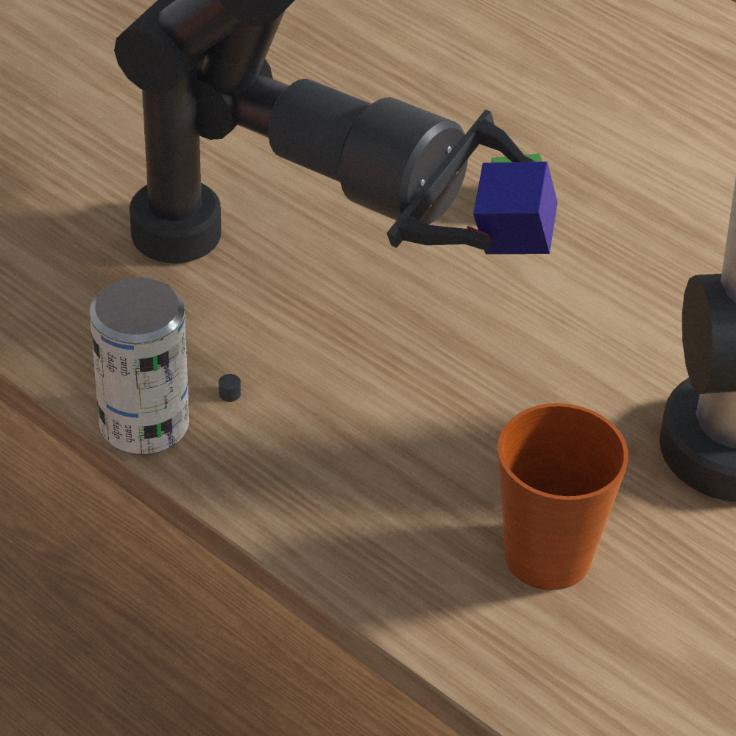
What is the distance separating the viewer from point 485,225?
1.484 m

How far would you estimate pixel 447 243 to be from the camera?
150.0cm

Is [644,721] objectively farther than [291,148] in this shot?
No

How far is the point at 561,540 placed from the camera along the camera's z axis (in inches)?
55.64

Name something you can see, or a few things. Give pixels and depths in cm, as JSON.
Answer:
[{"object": "cup", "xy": [562, 466], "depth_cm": 146.7}, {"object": "cube", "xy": [516, 207], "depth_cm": 146.9}]

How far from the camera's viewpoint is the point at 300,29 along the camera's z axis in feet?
6.267

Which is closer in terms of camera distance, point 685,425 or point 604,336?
point 685,425

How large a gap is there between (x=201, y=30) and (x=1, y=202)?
0.984ft

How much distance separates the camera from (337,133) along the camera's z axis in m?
1.543

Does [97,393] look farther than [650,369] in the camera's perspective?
No

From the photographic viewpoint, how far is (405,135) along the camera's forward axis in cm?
150.8

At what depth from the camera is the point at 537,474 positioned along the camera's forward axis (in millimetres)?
1470

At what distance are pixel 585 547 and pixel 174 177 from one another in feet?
1.478

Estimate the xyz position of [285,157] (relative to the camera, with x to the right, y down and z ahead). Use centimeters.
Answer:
(-6.2, -15.9, 158.9)

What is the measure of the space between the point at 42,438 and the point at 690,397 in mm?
1313

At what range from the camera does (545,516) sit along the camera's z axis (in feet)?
4.573

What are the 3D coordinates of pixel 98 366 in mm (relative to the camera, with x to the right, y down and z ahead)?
(-190, -1, 1489)

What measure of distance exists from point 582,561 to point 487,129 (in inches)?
12.82
